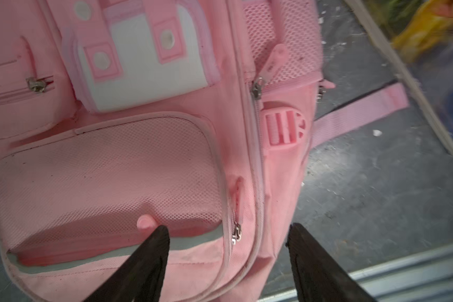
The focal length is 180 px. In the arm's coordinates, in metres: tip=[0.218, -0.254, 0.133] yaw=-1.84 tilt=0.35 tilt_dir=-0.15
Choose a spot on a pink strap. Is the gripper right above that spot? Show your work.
Pink strap: at (388, 101)
Where the gripper would land: (229, 198)
Gap right in the picture ≈ 0.174 m
Gap up in the picture ≈ 0.075 m
Picture right, in the arm's axes = (cos(yaw), sin(yaw)) = (cos(-1.84), sin(-1.84)) = (-0.266, -0.964)
Picture up, in the arm's axes = (-sin(yaw), cos(yaw)) = (0.964, -0.266)
Move = gap right × picture right + gap up × picture up = 0.174 × (-0.266, -0.964) + 0.075 × (0.964, -0.266) = (0.026, -0.188) m
Goal = tip + move = (0.218, -0.254) + (0.026, -0.188) = (0.244, -0.442) m
Length of the move = √(0.026² + (-0.188)²) = 0.190 m
Lined up (within 0.02 m)? 0.190 ≥ 0.02, so no
